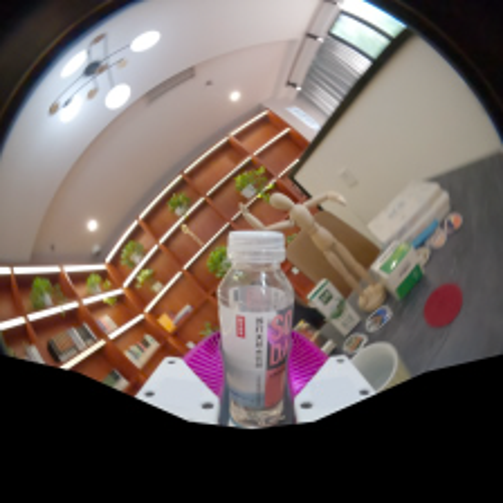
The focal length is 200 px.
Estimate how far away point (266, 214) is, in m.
2.503
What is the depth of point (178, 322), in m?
2.333
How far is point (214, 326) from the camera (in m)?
2.469
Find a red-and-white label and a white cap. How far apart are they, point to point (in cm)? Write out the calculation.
Red-and-white label: pixel (243, 337), depth ≈ 9.8 cm
White cap: pixel (263, 241), depth ≈ 10.0 cm
Difference across the image ≈ 5.2 cm
Depth difference = 10.0 - 9.8 = 0.2 cm
Distance = sqrt(difference across the image^2 + depth difference^2) = sqrt(5.2^2 + 0.2^2) = 5.2 cm
